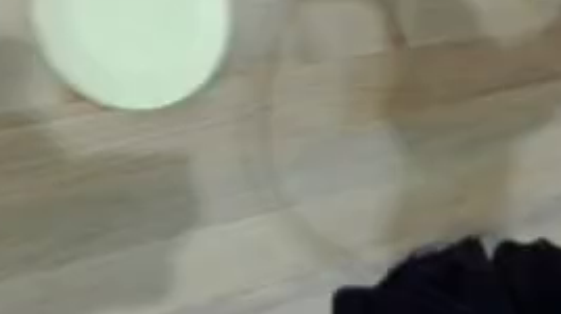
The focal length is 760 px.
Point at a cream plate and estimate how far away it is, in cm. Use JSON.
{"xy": [130, 5], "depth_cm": 44.6}
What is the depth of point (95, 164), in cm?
44.7
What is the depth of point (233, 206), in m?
0.492
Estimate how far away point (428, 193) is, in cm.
56.8
